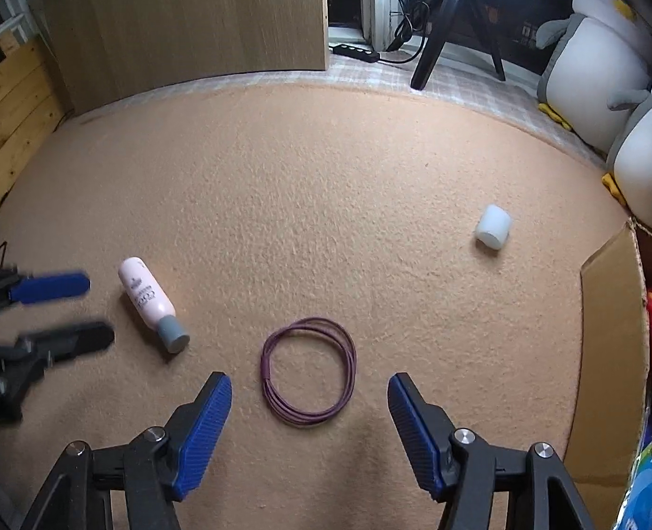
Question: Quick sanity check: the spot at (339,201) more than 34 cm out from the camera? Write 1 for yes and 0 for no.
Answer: 0

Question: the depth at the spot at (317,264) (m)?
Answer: Approximately 0.17 m

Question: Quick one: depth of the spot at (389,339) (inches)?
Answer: Approximately 6 in

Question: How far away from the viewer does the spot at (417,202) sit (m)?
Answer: Approximately 0.19 m

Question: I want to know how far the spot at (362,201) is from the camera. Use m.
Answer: Approximately 0.19 m

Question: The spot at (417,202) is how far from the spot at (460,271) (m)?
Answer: Approximately 0.06 m

